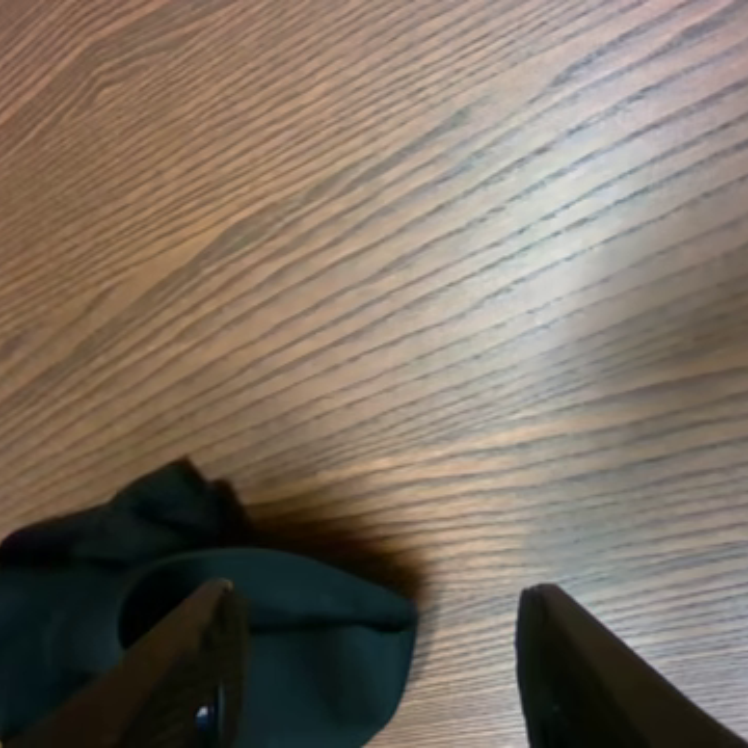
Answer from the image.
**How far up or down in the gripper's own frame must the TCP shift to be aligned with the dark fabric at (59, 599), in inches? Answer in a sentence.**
The TCP, moving up or down in the gripper's frame to center on the dark fabric at (59, 599), needs to go 7.3in down.

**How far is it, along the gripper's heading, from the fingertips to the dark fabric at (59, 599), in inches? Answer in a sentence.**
Only counting the approach direction, the dark fabric at (59, 599) is forward of the fingertip plane by 7.9in.

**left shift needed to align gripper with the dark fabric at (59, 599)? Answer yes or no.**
Yes

